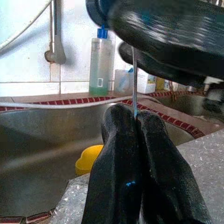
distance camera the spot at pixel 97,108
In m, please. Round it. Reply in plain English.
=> 0.55 metres, roughly.
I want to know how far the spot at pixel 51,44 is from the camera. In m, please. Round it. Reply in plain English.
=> Approximately 0.48 metres.
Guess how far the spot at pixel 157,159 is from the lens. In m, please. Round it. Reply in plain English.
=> It's about 0.06 metres away.
